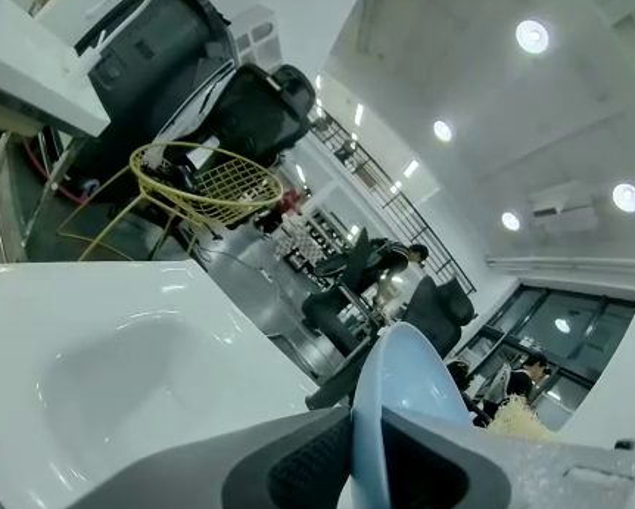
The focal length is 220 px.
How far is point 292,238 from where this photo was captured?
186.24 inches

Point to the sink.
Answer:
(114, 372)

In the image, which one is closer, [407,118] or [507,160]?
[507,160]

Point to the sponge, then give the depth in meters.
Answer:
(523, 421), 0.078 meters

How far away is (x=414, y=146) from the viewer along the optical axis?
5595mm

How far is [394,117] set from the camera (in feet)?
18.112

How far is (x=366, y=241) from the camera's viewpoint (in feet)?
4.427

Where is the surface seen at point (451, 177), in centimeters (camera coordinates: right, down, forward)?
(347.4, -219.0, 526.1)

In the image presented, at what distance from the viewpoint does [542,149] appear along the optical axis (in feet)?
9.772

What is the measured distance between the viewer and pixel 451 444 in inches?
1.91

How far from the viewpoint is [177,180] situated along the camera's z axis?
754mm

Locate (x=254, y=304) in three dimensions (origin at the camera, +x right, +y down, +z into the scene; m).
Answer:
(-0.557, 0.421, 1.907)

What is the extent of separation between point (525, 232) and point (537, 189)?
3.803ft

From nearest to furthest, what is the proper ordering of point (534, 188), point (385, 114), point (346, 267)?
1. point (346, 267)
2. point (534, 188)
3. point (385, 114)

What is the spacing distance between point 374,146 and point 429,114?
166.2 centimetres

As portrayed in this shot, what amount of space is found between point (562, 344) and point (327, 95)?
8252 mm

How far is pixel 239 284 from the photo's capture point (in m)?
2.009

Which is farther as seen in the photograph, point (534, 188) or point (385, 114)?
point (385, 114)

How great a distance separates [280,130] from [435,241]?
220.14 inches

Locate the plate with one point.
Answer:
[400, 372]
